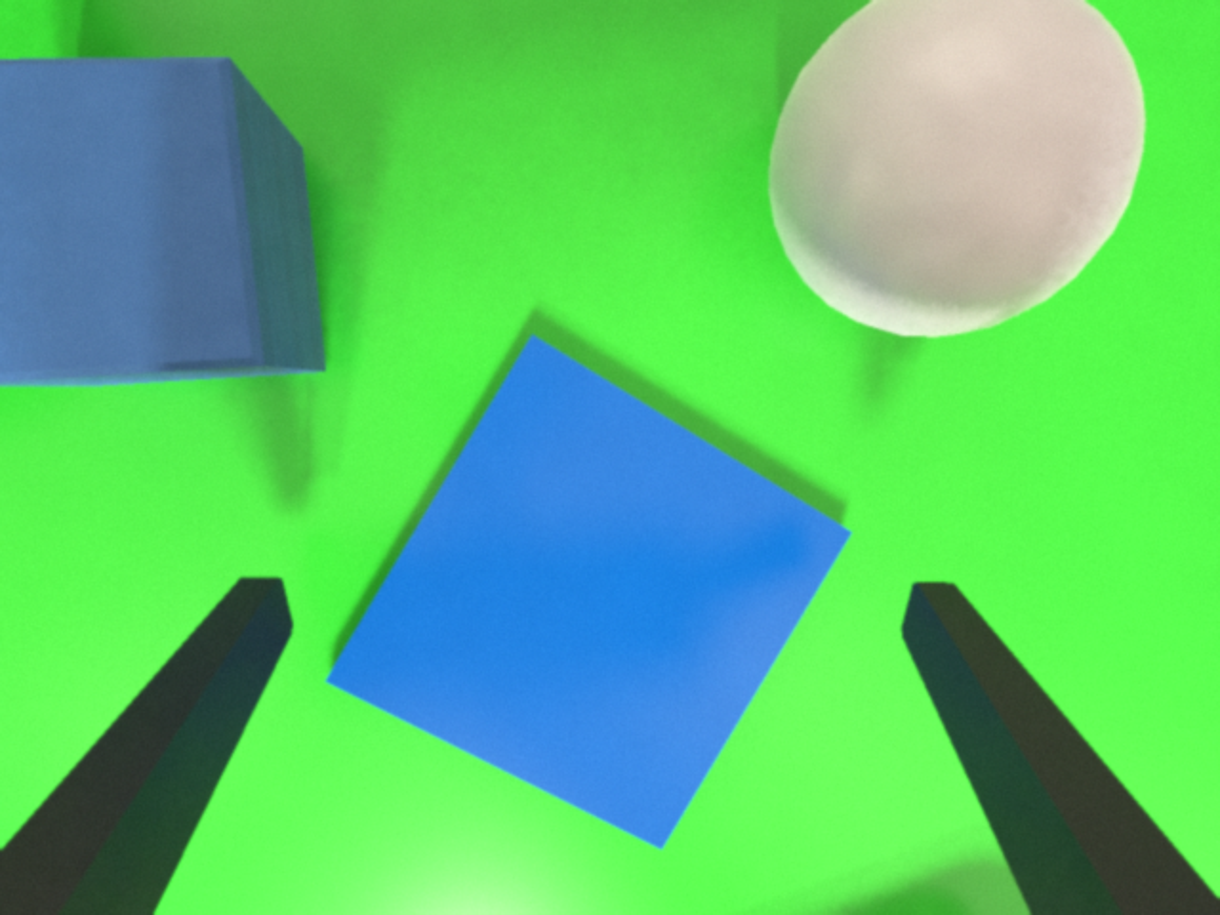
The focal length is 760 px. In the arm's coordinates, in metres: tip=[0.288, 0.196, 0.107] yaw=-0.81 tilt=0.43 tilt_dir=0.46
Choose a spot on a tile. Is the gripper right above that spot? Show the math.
Tile: at (589, 597)
Where the gripper would land: (585, 574)
Offset right in the picture ≈ 0.001 m
Offset up in the picture ≈ -0.005 m
Picture right, in the arm's axes = (cos(yaw), sin(yaw)) = (cos(-0.81), sin(-0.81)) = (0.689, -0.724)
Picture up, in the arm's axes = (-sin(yaw), cos(yaw)) = (0.724, 0.689)
Move = offset right × picture right + offset up × picture up = 0.001 × (0.689, -0.724) + (-0.005) × (0.724, 0.689) = (-0.003, -0.004) m
Target = tip + move = (0.288, 0.196) + (-0.003, -0.004) = (0.285, 0.192) m
Length of the move = √((-0.003)² + (-0.004)²) = 0.005 m
Lined up (within 0.02 m)? 0.005 < 0.02, so yes
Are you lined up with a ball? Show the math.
Ball: at (955, 159)
Where the gripper would land: (585, 574)
Offset right in the picture ≈ 0.045 m
Offset up in the picture ≈ 0.068 m
Picture right, in the arm's axes = (cos(yaw), sin(yaw)) = (cos(-0.81), sin(-0.81)) = (0.689, -0.724)
Picture up, in the arm's axes = (-sin(yaw), cos(yaw)) = (0.724, 0.689)
Move = offset right × picture right + offset up × picture up = 0.045 × (0.689, -0.724) + 0.068 × (0.724, 0.689) = (0.080, 0.014) m
Target = tip + move = (0.288, 0.196) + (0.080, 0.014) = (0.368, 0.210) m
Length of the move = √(0.080² + 0.014²) = 0.081 m
Lined up (within 0.02 m)? 0.081 ≥ 0.02, so no
